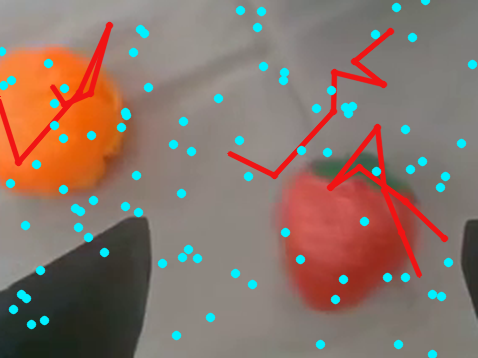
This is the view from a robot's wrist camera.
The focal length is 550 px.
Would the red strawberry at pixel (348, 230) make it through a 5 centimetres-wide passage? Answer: Yes.
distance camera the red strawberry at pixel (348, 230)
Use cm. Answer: 15.6
